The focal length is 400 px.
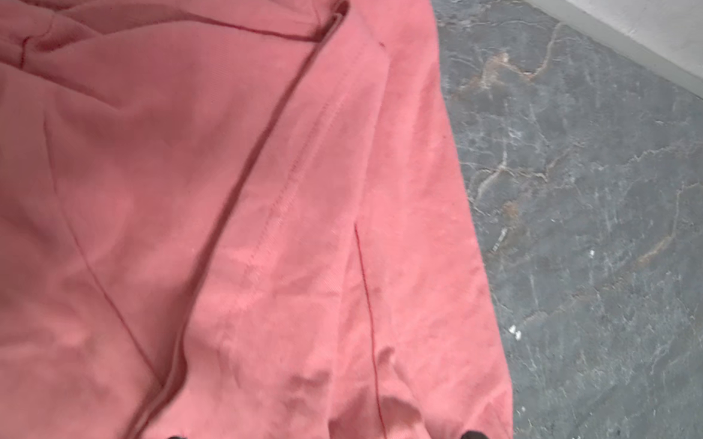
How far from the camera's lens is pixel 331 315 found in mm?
184

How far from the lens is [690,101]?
447 mm

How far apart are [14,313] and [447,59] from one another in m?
0.231

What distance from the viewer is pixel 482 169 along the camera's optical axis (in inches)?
9.99

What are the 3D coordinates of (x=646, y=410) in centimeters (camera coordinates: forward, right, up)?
(36.7, 25.9, -15.8)

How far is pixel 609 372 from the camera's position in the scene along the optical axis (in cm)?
33.2

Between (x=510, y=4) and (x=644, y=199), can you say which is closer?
(x=510, y=4)

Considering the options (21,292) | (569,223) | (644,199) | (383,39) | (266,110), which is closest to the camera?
(21,292)

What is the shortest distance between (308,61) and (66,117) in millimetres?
99

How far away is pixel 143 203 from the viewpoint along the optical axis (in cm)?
14.4

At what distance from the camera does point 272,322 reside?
16.8 centimetres

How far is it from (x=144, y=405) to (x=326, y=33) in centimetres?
16.6

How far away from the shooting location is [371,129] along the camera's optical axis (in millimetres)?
203

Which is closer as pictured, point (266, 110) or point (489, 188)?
point (266, 110)

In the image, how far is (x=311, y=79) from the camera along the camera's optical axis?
0.185m

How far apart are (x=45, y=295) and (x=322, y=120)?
0.412 ft

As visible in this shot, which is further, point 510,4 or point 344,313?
point 510,4

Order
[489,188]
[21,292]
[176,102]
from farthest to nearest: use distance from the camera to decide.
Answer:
[489,188]
[176,102]
[21,292]

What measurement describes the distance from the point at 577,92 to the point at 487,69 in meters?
0.104

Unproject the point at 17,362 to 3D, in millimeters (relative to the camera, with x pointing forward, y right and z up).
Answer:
(121, -108, -43)

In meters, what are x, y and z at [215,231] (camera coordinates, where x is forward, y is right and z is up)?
(0.157, -0.054, -0.005)

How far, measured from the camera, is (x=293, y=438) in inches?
6.71
